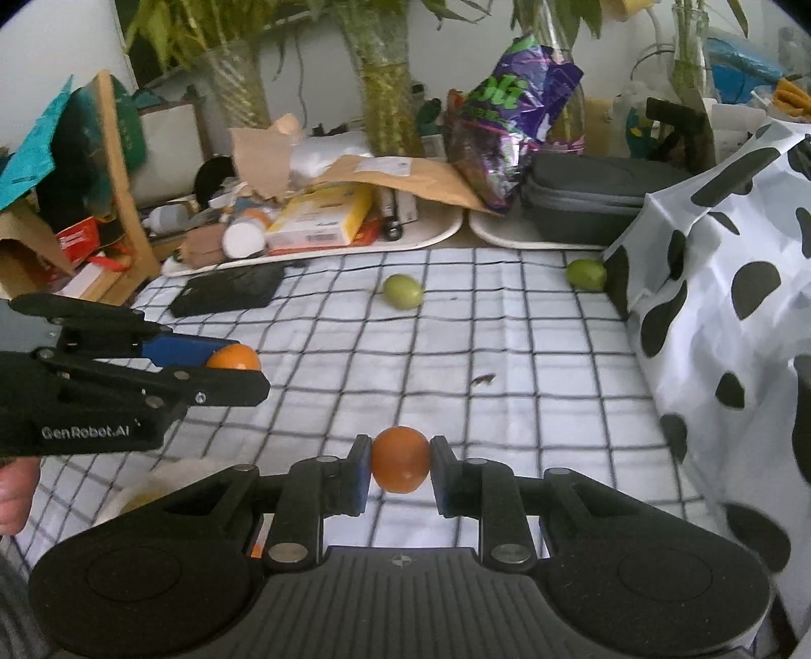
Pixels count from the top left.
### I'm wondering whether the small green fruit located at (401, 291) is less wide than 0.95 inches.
nope

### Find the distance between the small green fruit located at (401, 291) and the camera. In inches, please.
13 inches

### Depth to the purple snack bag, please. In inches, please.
13 inches

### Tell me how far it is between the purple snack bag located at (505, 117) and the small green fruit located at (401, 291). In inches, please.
9 inches

